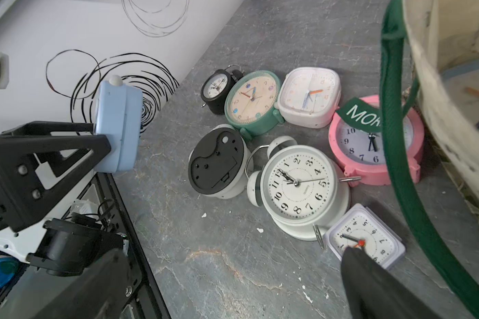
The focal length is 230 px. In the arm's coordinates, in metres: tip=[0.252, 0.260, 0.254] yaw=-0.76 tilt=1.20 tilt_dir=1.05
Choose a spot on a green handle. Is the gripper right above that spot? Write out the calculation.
Green handle: pixel (395, 156)
Where the gripper would land: (347, 300)
Offset right in the picture ~ 0.085 m
Offset up in the picture ~ 0.086 m
Picture right, in the arm's axes = (cos(yaw), sin(yaw)) = (cos(-0.76), sin(-0.76)) = (0.725, -0.689)
Picture up, in the arm's axes = (-sin(yaw), cos(yaw)) = (0.689, 0.725)
Move = offset right * picture right + offset up * picture up = 0.085 * (0.725, -0.689) + 0.086 * (0.689, 0.725) = (0.121, 0.004) m
New position = tip + move = (0.252, 0.260) + (0.121, 0.004) = (0.373, 0.264) m
Length of the move = sqrt(0.121**2 + 0.004**2) = 0.121 m
Lined up (within 0.02 m)? 0.121 >= 0.02, so no
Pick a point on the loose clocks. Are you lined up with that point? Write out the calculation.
Loose clocks: pixel (300, 187)
Where the gripper would land: (347, 300)
Offset right in the picture ~ -0.019 m
Offset up in the picture ~ 0.113 m
Picture right, in the arm's axes = (cos(yaw), sin(yaw)) = (cos(-0.76), sin(-0.76)) = (0.725, -0.689)
Picture up, in the arm's axes = (-sin(yaw), cos(yaw)) = (0.689, 0.725)
Move = offset right * picture right + offset up * picture up = -0.019 * (0.725, -0.689) + 0.113 * (0.689, 0.725) = (0.064, 0.095) m
New position = tip + move = (0.252, 0.260) + (0.064, 0.095) = (0.316, 0.355) m
Length of the move = sqrt(0.064**2 + 0.095**2) = 0.115 m
Lined up (within 0.02 m)? 0.115 >= 0.02, so no
